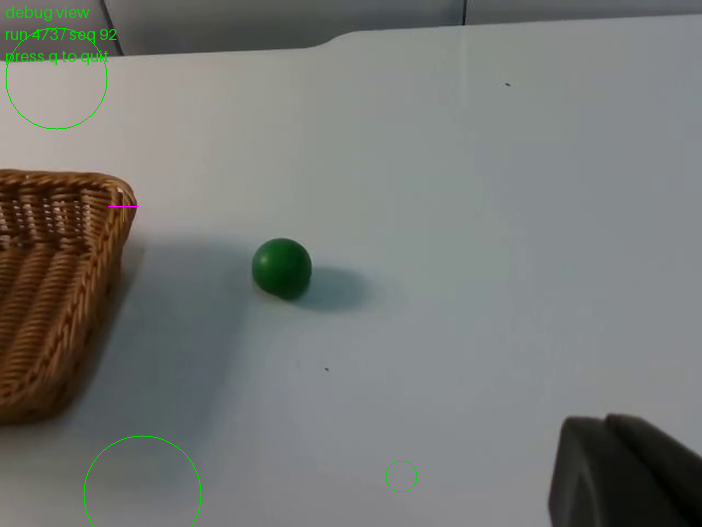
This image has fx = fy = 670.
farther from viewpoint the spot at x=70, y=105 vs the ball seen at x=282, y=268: The spot at x=70, y=105.
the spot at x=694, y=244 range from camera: 51.3 centimetres.
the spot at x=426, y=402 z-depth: 43.6 centimetres.
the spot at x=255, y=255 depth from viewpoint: 49.5 centimetres.
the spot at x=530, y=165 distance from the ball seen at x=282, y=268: 25.0 centimetres.
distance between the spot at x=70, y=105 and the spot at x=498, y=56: 44.2 centimetres.
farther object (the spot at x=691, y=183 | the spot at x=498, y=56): The spot at x=498, y=56.
